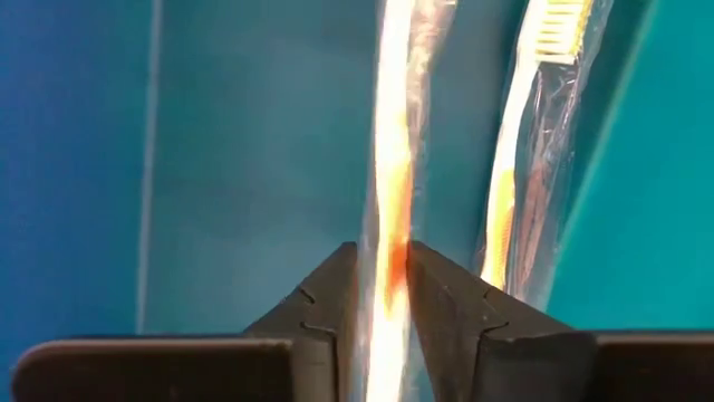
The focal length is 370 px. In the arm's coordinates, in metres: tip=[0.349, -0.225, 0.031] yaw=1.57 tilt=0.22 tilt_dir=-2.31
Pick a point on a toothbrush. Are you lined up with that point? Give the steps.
Toothbrush: pixel (553, 24)
Spot straight below the gripper: (390, 259)
Error right in the picture ≈ 0.045 m
Error up in the picture ≈ 0.069 m
Picture right, in the arm's axes = (cos(yaw), sin(yaw)) = (cos(1.57), sin(1.57)) = (0.001, 1.000)
Picture up, in the arm's axes = (-sin(yaw), cos(yaw)) = (-1.000, 0.001)
Move = error right × picture right + error up × picture up = 0.045 × (0.001, 1.000) + 0.069 × (-1.000, 0.001) = (-0.069, 0.045) m
New position = tip + move = (0.349, -0.225) + (-0.069, 0.045) = (0.280, -0.180) m
Distance to move = √((-0.069)² + 0.045²) = 0.082 m
Lined up (within 0.02 m)? 0.082 ≥ 0.02, so no
